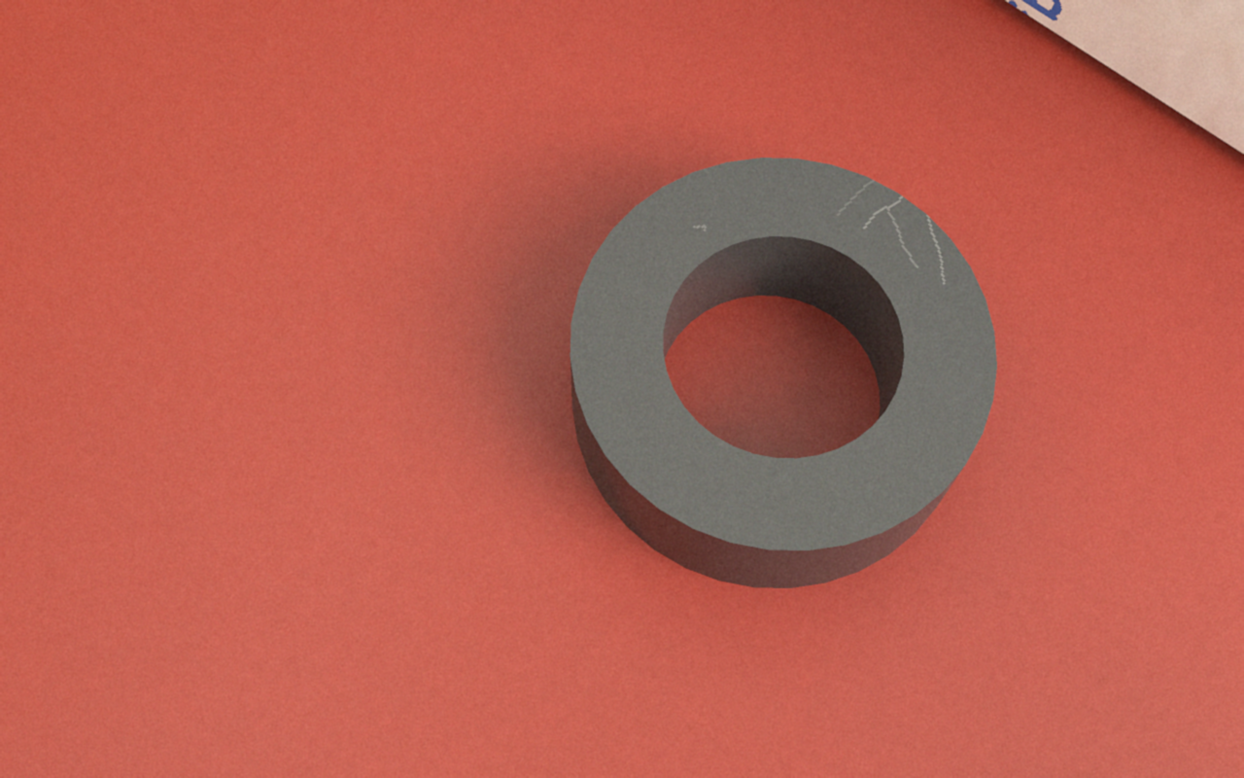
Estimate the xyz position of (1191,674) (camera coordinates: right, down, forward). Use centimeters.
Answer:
(7.7, 3.8, 20.9)

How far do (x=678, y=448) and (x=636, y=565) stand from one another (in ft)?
0.07

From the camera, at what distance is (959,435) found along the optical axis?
7.92 inches

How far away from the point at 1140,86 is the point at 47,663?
180 millimetres

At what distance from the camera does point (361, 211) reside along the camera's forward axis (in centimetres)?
23.3

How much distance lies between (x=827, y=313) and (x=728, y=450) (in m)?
0.04

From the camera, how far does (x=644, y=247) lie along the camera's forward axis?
210 millimetres

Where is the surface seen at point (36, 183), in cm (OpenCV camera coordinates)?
(-8.8, -3.1, 23.4)

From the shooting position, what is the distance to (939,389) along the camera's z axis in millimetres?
204

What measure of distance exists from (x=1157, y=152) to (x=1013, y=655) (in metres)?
0.08

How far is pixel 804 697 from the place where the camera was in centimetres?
20.7

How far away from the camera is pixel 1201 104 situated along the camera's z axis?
233 mm

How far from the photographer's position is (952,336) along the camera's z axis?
0.21 m

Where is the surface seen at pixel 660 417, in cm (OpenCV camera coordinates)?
(0.5, 0.4, 20.1)

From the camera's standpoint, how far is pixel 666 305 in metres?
0.21

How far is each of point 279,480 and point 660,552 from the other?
0.05 metres

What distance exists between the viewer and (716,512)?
0.20m

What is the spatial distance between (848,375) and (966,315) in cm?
2.3

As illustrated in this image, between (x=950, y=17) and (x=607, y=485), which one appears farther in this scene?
(x=950, y=17)
